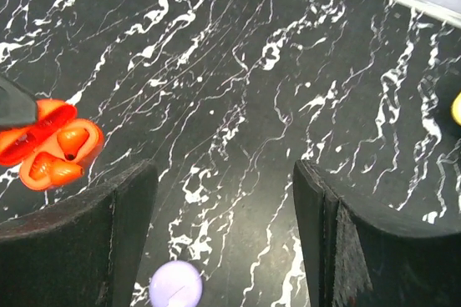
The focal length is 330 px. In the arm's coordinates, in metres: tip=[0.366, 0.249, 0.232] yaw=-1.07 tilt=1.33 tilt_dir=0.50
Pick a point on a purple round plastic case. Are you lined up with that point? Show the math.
Purple round plastic case: at (176, 285)
Spot straight below the gripper: (233, 232)
Error right in the image ≈ -0.052 m
Error up in the image ≈ -0.050 m
Image right, in the arm's axes = (cos(yaw), sin(yaw)) = (cos(-1.07), sin(-1.07)) = (0.480, -0.877)
Image up, in the arm's axes = (-sin(yaw), cos(yaw)) = (0.877, 0.480)
Move = error right × image right + error up × image up = -0.052 × (0.480, -0.877) + (-0.050) × (0.877, 0.480) = (-0.069, 0.022) m
Target = tip + move = (0.366, 0.249) + (-0.069, 0.022) = (0.297, 0.271) m
Distance to move = √((-0.069)² + 0.022²) = 0.072 m
Lined up (within 0.02 m)? 0.072 ≥ 0.02, so no
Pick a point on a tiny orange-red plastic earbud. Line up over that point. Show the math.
Tiny orange-red plastic earbud: at (72, 138)
Spot straight below the gripper: (233, 232)
Error right in the image ≈ -0.087 m
Error up in the image ≈ 0.026 m
Image right, in the arm's axes = (cos(yaw), sin(yaw)) = (cos(-1.07), sin(-1.07)) = (0.480, -0.877)
Image up, in the arm's axes = (-sin(yaw), cos(yaw)) = (0.877, 0.480)
Move = error right × image right + error up × image up = -0.087 × (0.480, -0.877) + 0.026 × (0.877, 0.480) = (-0.019, 0.089) m
Target = tip + move = (0.366, 0.249) + (-0.019, 0.089) = (0.347, 0.338) m
Distance to move = √((-0.019)² + 0.089²) = 0.091 m
Lined up before the move (within 0.02 m)? 0.091 ≥ 0.02, so no
